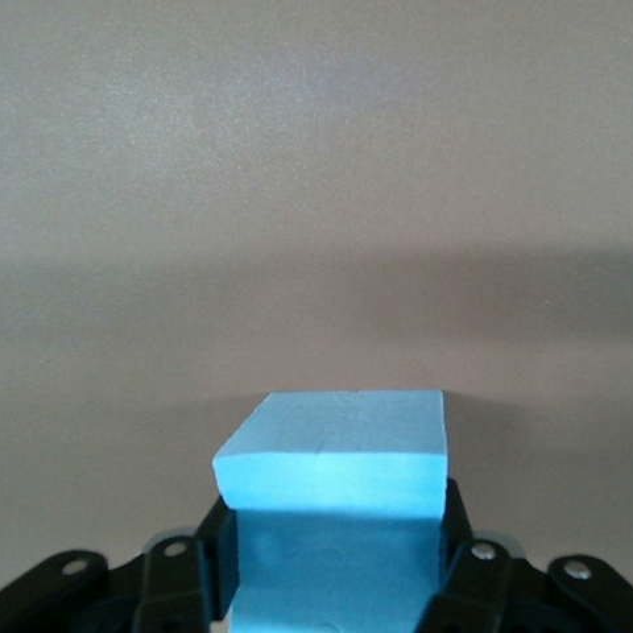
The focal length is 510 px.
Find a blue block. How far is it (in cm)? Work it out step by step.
Location: (334, 475)
Edge pixels: (239, 511), (442, 511)
Apparent size = 442 − 239 = 203 px
Actual size ≈ 5.3 cm
Distance = focal length × actual size / apparent size = 510 × 5.3 / 203 = 13.3 cm
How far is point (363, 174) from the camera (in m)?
0.169
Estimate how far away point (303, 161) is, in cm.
17.0
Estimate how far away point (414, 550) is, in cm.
13.2
